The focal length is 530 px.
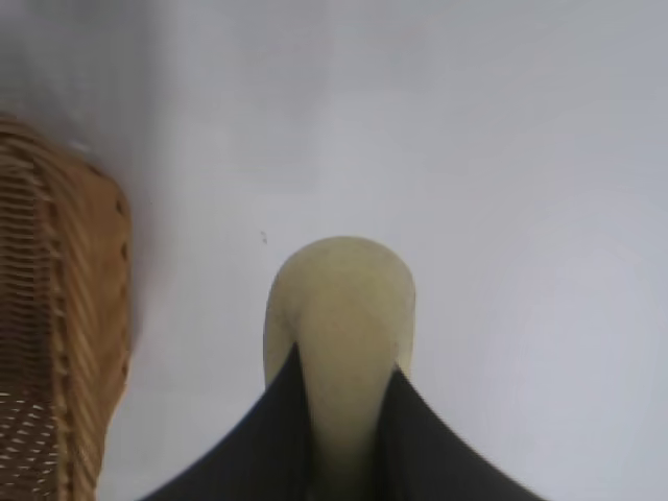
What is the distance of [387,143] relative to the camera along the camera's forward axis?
0.25 meters

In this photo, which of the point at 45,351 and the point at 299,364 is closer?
the point at 299,364

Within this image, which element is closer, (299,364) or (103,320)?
(299,364)

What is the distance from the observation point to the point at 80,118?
10.59 inches

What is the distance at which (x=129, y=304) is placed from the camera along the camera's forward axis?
27.8 cm

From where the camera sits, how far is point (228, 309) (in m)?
0.28

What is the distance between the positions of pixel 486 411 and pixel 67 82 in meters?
0.26

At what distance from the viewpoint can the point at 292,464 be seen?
7.2 cm

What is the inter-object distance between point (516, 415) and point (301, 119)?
17.7cm

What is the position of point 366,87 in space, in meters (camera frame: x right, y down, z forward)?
(0.013, -0.069, 0.244)

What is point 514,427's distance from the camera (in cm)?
26.5

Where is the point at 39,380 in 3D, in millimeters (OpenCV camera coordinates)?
(-165, 79, 300)

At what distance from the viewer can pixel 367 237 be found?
0.26 m

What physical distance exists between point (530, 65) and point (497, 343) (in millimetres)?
128

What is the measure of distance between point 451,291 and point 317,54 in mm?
127

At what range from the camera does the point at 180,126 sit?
10.31 inches

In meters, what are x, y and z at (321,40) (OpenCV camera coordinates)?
(-0.007, -0.090, 0.243)

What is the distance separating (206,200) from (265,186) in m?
0.03

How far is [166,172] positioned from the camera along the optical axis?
26.7 centimetres

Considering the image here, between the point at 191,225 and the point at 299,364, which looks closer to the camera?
the point at 299,364
